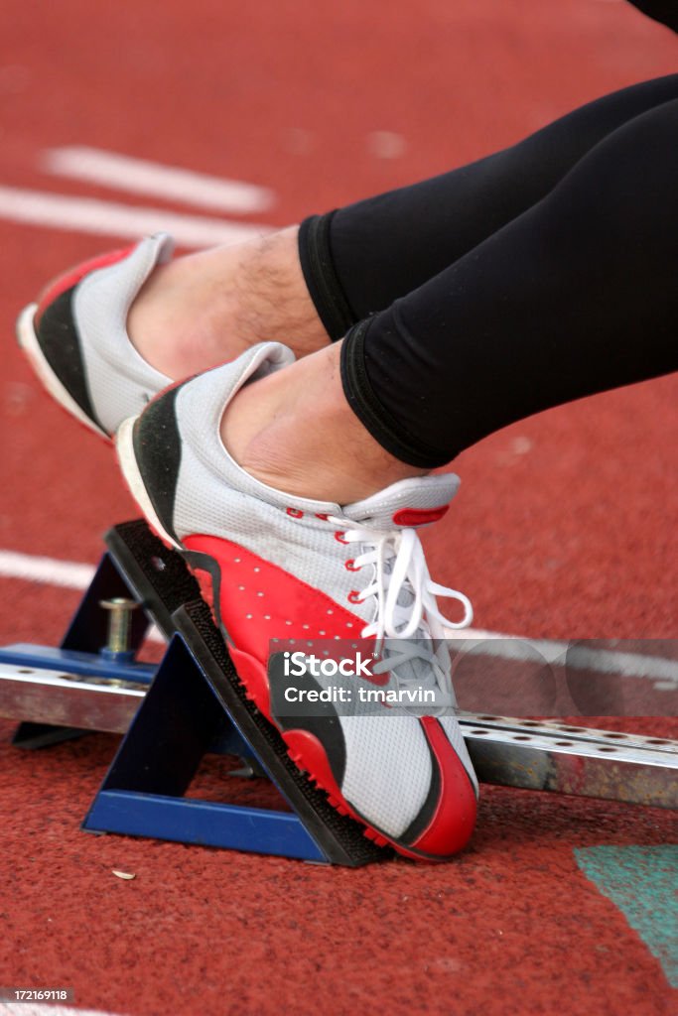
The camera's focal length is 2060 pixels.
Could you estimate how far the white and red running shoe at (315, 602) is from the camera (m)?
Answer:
1.053
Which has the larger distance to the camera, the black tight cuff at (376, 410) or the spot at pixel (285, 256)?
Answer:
spot at pixel (285, 256)
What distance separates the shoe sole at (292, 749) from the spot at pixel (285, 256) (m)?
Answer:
0.316
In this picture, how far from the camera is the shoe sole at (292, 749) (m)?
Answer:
1.042
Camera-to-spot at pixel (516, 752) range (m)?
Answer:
1.079
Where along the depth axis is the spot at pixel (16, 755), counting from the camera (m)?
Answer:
1.186
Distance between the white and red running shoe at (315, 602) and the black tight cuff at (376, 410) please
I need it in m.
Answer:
0.107
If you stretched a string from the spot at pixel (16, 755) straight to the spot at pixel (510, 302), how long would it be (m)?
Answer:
0.414
